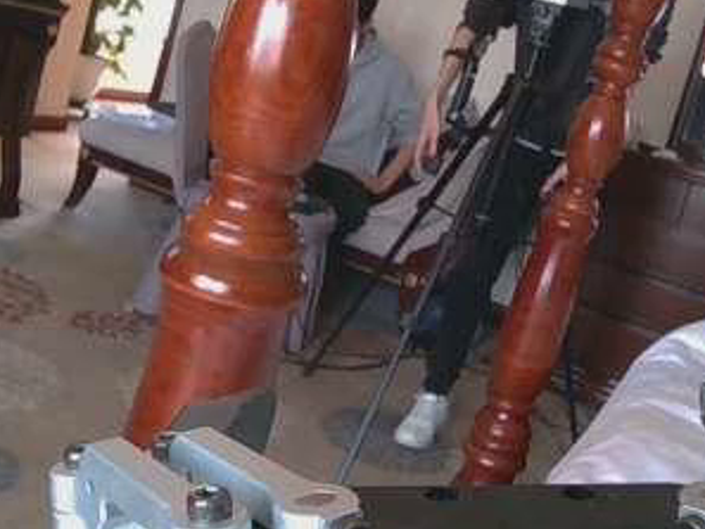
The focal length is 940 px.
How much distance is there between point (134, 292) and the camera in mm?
2936

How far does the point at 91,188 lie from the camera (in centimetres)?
429.2

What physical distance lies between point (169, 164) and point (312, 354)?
1.09m

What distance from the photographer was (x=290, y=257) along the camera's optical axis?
573 millimetres

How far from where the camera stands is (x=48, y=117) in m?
5.28

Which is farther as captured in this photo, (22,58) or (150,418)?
(22,58)

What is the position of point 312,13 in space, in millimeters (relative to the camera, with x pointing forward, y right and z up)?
(522, -22, 142)

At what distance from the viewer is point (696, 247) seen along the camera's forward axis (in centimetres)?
310.9

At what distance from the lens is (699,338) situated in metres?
1.64

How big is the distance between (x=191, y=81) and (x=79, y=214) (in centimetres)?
124.3

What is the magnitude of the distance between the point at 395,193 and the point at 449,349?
3.493 feet

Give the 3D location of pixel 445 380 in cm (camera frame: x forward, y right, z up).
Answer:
(254.8, 25.4, -31.2)

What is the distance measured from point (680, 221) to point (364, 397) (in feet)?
4.14

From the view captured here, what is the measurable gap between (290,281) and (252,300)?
0.093ft

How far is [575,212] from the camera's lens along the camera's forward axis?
1.36 meters

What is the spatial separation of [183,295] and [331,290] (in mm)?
2977

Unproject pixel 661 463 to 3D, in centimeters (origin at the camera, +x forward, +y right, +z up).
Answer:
(100.9, 33.6, -21.7)

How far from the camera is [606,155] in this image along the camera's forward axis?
1.33 m

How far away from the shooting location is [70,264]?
10.585 ft

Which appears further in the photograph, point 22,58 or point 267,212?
point 22,58
